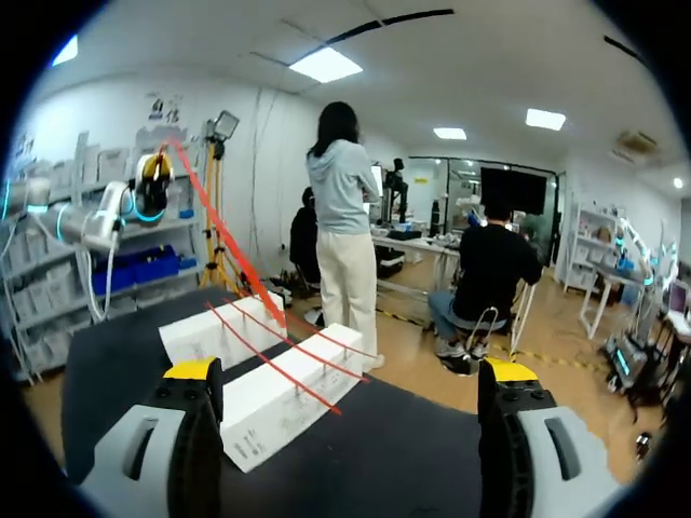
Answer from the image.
dist point (x=171, y=226) to the blocks at (x=285, y=399)?
1) 0.89 m
2) 3.58 m
3) 1.79 m
=> 3) 1.79 m
How far does the blocks at (x=285, y=399) lie from the point of view of this shot?
1) 1.19 m
2) 0.69 m
3) 0.23 m
4) 0.40 m
=> 3) 0.23 m
how far apart point (x=459, y=336) and point (x=398, y=261)
1) 22.20 m
2) 4.66 m
3) 10.17 m
4) 2.13 m
=> 4) 2.13 m
What depth does the camera see point (x=344, y=201) at?
1) 0.50 m
2) 1.05 m
=> 2) 1.05 m
Is point (x=415, y=424) or point (x=261, y=136) the nearer one?
1) point (x=261, y=136)
2) point (x=415, y=424)
=> 2) point (x=415, y=424)
In this image, which is closer: point (x=171, y=226) or point (x=398, y=261)?
1) point (x=398, y=261)
2) point (x=171, y=226)
=> 2) point (x=171, y=226)
